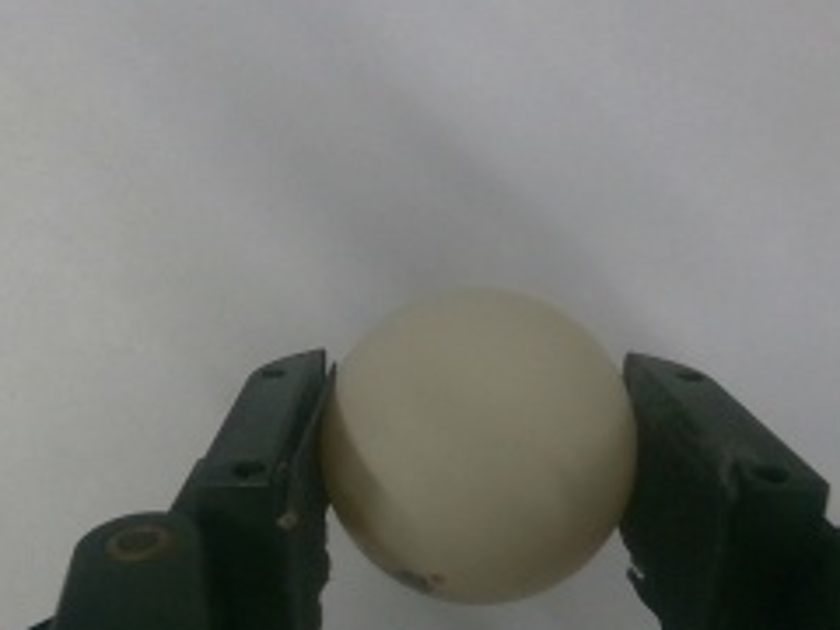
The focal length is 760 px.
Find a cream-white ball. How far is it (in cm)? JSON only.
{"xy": [474, 446], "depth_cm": 8.6}
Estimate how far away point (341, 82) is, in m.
0.190
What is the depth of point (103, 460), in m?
0.171
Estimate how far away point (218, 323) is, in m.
0.178
